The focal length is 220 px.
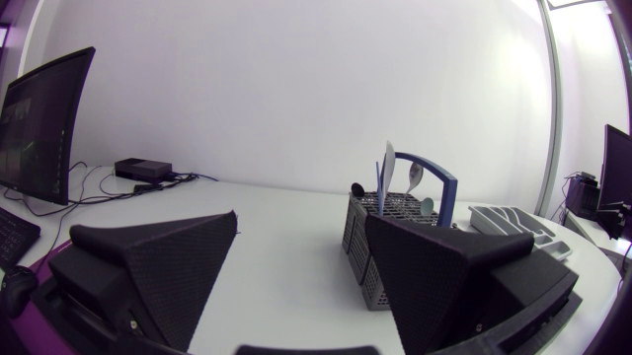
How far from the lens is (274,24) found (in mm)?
700

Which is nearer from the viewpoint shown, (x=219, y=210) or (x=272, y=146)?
(x=219, y=210)

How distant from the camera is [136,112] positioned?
75.7cm

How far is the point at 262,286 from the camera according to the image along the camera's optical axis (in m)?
0.306

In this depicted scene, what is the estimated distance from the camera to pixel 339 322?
24.2cm

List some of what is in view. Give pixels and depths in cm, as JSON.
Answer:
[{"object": "basket", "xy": [357, 238], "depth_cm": 36.4}]

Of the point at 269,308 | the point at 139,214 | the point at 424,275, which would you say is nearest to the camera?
the point at 424,275

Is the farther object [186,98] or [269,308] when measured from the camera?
[186,98]

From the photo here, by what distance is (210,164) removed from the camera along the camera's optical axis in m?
0.797

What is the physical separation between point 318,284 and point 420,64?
0.808 metres

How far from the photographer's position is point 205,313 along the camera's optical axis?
22.7cm

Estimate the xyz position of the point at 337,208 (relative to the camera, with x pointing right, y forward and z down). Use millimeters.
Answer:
(92, 664, 145)

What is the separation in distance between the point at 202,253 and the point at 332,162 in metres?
0.737

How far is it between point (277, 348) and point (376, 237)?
0.747 feet

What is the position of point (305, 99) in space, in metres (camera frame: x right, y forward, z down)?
(-0.004, 0.753, -0.214)

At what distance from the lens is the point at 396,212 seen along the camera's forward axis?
0.357m

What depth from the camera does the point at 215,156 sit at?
2.597 feet

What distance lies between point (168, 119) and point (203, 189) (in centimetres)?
34.2
